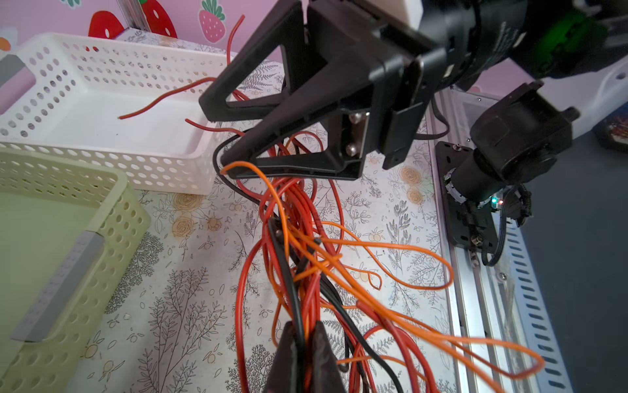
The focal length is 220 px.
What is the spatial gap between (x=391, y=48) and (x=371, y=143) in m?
0.040

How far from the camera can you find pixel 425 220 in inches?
13.31

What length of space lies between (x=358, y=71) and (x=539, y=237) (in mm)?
435

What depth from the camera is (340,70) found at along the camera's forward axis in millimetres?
94

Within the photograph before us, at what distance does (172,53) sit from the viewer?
13.80 inches

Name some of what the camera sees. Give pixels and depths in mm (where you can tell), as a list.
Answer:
- bench (177,292): 253 mm
- cables (298,218)

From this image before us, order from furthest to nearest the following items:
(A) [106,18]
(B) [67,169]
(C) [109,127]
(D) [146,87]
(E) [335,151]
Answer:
(A) [106,18], (D) [146,87], (C) [109,127], (B) [67,169], (E) [335,151]

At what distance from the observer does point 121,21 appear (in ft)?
1.768

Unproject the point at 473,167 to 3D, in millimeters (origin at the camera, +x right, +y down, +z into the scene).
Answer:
(243, -52, 314)

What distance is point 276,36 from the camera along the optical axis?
0.408 ft

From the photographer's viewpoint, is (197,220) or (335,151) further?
(197,220)

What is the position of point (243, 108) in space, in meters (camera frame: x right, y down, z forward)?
(-0.041, -0.061, 0.147)

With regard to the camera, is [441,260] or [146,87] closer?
[441,260]

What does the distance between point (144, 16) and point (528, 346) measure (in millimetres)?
956

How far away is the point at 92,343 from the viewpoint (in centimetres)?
22.2

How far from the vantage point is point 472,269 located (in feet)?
1.022

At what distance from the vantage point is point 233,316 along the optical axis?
248mm

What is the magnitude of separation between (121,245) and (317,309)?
256mm
